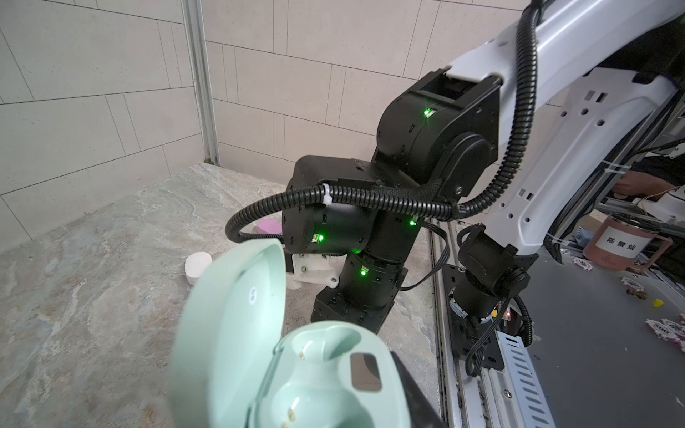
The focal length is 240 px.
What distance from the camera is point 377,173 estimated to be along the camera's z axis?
0.19m

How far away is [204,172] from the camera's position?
0.71 metres

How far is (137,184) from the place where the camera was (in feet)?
2.00

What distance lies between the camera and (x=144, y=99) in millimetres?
572

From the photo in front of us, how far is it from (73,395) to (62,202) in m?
0.40

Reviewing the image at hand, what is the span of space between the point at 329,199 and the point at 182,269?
1.233ft

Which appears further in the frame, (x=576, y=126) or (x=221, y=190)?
(x=221, y=190)

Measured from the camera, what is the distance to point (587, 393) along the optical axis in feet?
1.12

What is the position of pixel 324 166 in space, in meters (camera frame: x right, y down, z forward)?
(-0.005, -0.041, 0.175)

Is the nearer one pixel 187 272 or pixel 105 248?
pixel 187 272

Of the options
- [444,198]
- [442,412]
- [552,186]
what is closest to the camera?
[444,198]

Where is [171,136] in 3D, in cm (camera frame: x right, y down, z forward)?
(-44.0, -23.5, 66.2)

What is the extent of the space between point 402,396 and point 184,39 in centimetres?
85.0

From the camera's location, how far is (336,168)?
17.8 cm

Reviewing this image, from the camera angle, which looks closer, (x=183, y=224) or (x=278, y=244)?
(x=278, y=244)

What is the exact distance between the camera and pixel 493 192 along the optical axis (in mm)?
167

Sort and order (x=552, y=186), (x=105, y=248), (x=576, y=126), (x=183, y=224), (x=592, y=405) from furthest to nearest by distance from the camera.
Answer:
(x=183, y=224) > (x=105, y=248) > (x=592, y=405) > (x=552, y=186) > (x=576, y=126)

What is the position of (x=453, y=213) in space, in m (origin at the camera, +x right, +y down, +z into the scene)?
(0.089, -0.009, 0.173)

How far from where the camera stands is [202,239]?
485mm

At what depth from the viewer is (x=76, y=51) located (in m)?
0.44

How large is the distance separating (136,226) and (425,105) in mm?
569

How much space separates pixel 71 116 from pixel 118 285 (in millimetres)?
335

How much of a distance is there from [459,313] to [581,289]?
1.108 ft
